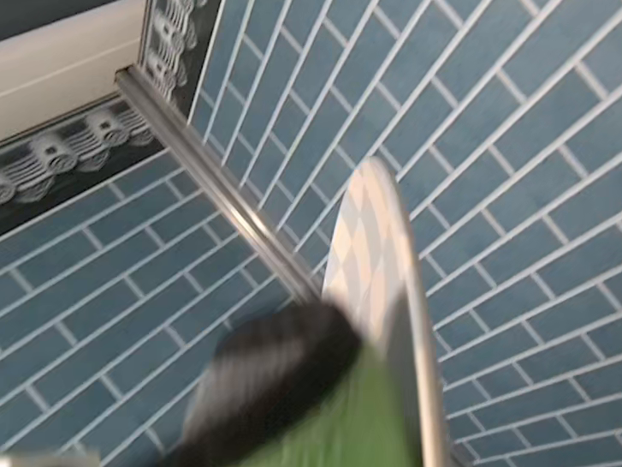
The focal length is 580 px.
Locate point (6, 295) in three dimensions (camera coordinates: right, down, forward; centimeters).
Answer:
(-33.9, 6.5, 77.2)

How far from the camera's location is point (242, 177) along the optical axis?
89.7 centimetres

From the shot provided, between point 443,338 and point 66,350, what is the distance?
18.07 inches

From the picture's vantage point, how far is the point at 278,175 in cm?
82.5

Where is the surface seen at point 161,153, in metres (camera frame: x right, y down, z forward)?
(-0.201, -0.109, 0.897)

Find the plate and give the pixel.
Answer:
[389, 247]

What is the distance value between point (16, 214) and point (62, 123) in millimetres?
131

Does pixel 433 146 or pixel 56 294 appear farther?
pixel 56 294

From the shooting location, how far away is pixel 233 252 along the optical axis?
88.5 centimetres

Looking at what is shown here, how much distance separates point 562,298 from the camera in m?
0.561

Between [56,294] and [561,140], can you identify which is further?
[56,294]

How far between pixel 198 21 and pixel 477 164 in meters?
0.407

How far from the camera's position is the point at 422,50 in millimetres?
532

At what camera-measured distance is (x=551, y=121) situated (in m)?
0.469

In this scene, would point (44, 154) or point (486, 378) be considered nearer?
point (486, 378)

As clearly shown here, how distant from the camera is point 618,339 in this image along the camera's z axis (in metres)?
0.535

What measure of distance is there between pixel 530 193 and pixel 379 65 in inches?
7.70

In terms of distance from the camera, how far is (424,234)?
66.7 centimetres
